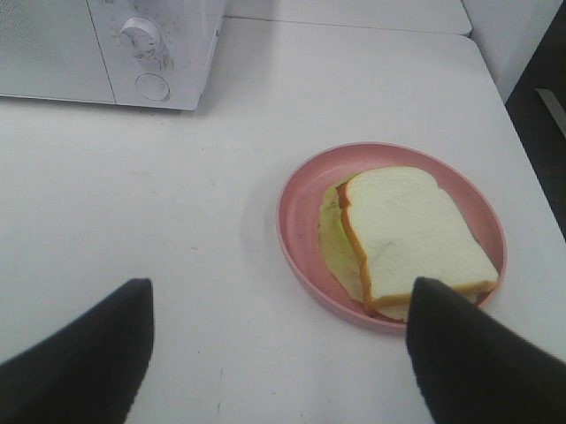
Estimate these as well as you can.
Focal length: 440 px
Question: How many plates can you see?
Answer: Just one.

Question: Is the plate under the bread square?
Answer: No, it's round.

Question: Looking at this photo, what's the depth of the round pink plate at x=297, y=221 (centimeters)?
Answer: 43.1 centimetres.

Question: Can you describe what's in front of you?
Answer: A pink plate holding slices of bread, with something yellowish-green beside them, sits on a pale surface. A grey appliance-like object with round knobs or buttons is at the top left. Dark, blurry shapes that look like gripper fingers come in from the bottom edge.

